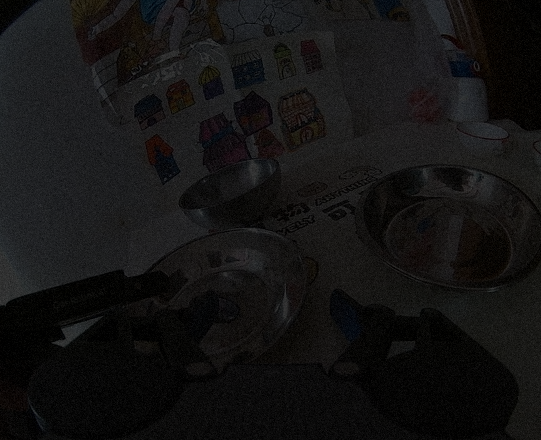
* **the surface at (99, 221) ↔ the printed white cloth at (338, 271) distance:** 414 mm
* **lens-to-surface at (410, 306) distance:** 142 mm
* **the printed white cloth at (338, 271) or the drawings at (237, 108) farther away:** the drawings
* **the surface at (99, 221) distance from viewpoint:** 377 mm
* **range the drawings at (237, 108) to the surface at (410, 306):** 366 mm
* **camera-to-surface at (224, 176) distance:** 334 mm
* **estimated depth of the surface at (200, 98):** 342 mm
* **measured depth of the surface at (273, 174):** 263 mm
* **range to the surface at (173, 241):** 325 mm
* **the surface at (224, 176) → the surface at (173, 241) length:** 112 mm
